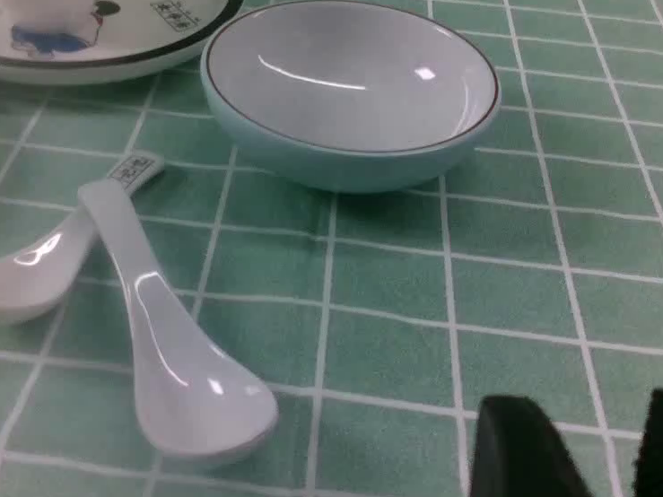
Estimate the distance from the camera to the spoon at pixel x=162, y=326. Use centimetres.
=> 27.6 centimeters.
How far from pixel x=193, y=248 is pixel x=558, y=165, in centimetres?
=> I get 18.1 centimeters.
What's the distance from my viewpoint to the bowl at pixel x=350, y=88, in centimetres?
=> It's 42.3 centimeters away.
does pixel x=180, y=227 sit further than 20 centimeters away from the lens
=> Yes
